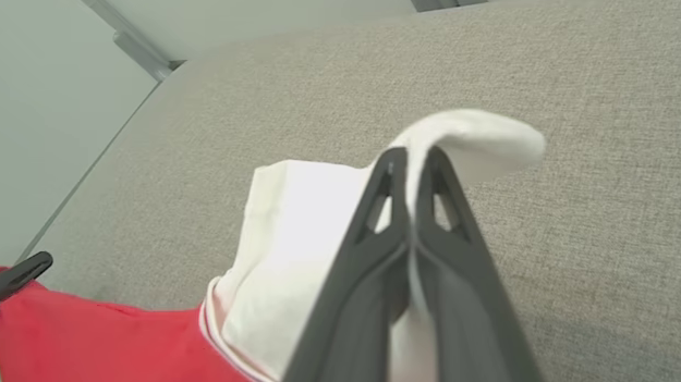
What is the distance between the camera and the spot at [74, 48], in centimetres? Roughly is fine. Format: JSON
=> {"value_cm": 127}
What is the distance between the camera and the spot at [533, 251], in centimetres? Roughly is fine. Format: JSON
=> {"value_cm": 23}
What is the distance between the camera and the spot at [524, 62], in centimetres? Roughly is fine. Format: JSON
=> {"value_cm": 29}
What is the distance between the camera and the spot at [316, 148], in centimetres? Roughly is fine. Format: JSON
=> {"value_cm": 36}
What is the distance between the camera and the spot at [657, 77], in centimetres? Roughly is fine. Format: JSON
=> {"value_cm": 24}
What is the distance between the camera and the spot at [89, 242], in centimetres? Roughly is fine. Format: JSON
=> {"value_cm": 49}
